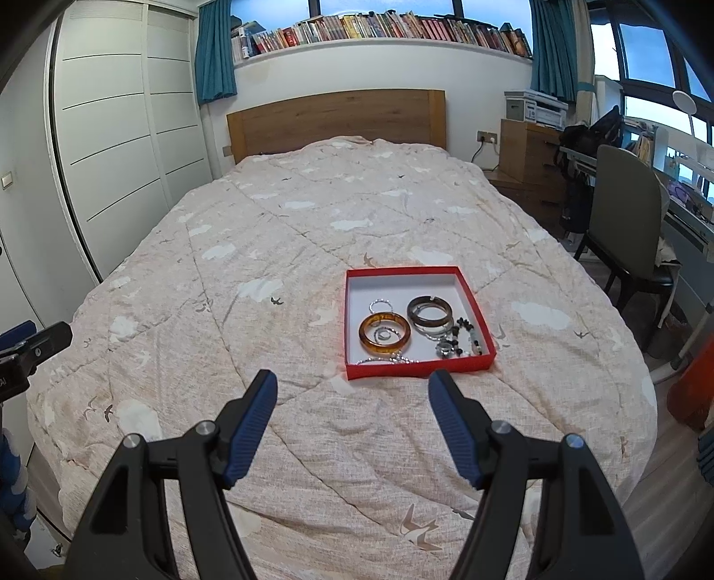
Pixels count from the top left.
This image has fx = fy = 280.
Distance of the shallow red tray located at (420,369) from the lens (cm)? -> 33.3cm
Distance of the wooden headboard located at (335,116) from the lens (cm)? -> 156.5cm
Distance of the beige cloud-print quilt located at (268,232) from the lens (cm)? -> 73.1cm
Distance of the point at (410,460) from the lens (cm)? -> 25.2cm
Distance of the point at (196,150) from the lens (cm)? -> 160.6cm
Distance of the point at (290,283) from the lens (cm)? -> 52.3cm
